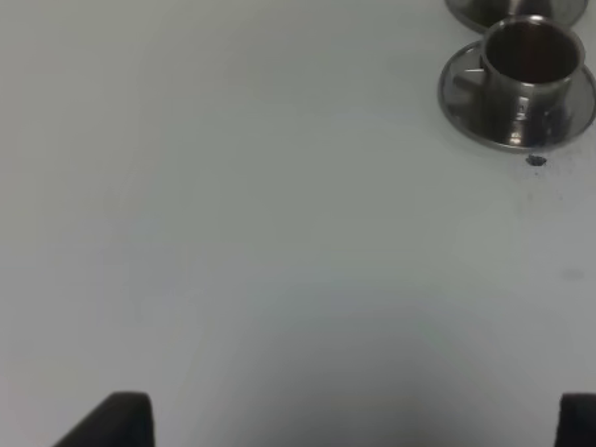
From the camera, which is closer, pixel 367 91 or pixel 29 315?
pixel 29 315

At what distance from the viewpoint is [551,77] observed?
17.74 inches

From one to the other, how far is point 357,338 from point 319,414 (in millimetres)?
43

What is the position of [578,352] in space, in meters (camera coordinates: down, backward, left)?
(0.062, -0.378, -0.134)

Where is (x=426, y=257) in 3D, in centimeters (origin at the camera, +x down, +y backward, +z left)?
(1.8, -41.3, -6.7)

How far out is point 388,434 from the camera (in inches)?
14.14

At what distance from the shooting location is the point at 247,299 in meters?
0.40

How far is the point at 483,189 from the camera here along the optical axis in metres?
0.44

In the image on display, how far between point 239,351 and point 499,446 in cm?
12.8

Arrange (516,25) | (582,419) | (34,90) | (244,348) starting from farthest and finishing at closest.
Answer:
(34,90) > (516,25) > (244,348) > (582,419)

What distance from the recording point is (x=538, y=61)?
1.501 feet

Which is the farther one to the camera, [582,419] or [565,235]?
[565,235]

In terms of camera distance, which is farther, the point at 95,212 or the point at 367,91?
the point at 367,91

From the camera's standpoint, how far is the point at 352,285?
1.329 ft

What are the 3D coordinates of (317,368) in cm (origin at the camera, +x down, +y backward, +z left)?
(6.9, -38.0, -0.9)

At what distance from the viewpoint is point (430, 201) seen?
0.43m

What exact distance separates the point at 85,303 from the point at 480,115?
23.9cm

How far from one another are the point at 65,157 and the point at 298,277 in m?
0.16

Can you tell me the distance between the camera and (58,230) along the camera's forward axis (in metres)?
0.43

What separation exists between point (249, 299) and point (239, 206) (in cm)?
5.9

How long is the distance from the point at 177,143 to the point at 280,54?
93mm

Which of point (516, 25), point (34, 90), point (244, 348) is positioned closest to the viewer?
point (244, 348)

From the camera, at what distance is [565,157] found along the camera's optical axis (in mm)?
448
